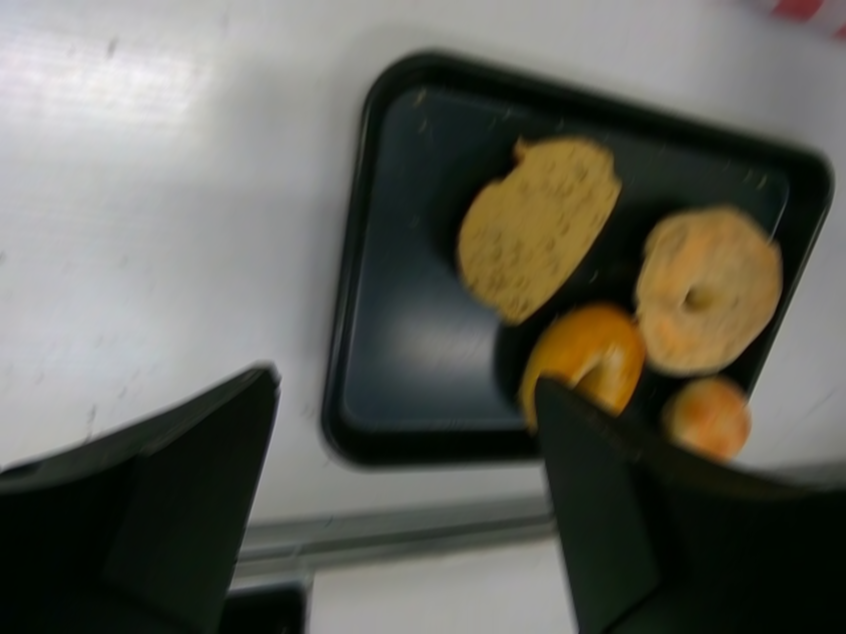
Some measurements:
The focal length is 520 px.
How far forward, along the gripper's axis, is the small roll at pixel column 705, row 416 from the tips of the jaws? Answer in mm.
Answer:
roughly 108 millimeters
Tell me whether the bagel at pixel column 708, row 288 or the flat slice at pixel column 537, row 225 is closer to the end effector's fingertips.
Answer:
the flat slice
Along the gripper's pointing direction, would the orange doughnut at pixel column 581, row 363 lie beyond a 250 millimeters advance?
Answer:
no
